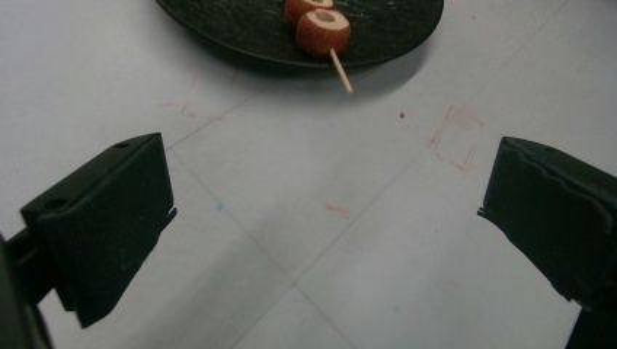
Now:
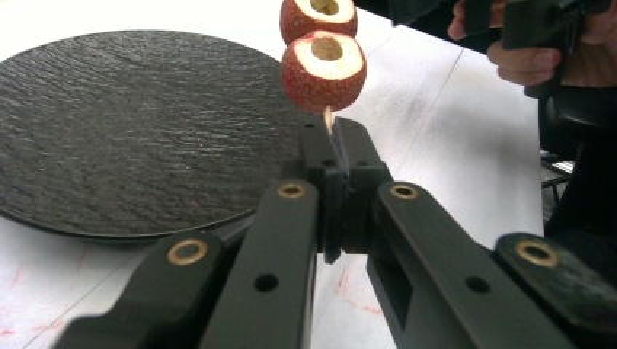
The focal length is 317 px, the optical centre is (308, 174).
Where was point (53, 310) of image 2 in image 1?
[218, 108]
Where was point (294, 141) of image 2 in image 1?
[411, 16]
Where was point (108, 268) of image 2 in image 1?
[252, 90]
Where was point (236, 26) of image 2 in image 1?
out of view
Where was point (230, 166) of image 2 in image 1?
[351, 28]
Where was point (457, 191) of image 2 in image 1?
[562, 94]
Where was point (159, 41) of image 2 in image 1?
out of view
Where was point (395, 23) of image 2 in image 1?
out of view
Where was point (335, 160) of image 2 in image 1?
moved
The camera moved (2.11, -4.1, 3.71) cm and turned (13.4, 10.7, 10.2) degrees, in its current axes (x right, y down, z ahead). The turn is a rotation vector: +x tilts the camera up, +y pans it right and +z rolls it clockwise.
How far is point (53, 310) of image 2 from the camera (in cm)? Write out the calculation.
Match in image 1: (218, 108)
Lens distortion: small
Without the rotation = (218, 108) rotated by (-13.4, -10.7, -10.2) degrees = (147, 204)
Disparity in y = 204 - 310 = -106 px
Pixels from centre = 204 - 174 = 30 px
Depth = (focal length * move down - pixels from centre * move ahead) / disparity = (317 * (-4.1) - 30 * 3.71) / (-106) = (-1299.7 - 111.3) / (-106) = -1411 / (-106) = 13.3 cm
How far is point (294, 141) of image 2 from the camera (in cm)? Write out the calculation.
Match in image 1: (411, 16)
Lens distortion: small
Without the rotation = (411, 16) rotated by (-13.4, -10.7, -10.2) degrees = (323, 95)
Disparity in y = 95 - 141 = -46 px
Pixels from centre = 95 - 174 = -79 px
Depth = (focal length * move down - pixels from centre * move ahead) / disparity = (317 * (-4.1) - (-79) * 3.71) / (-46) = (-1299.7 - (-293.09)) / (-46) = -1006.61 / (-46) = 21.9 cm
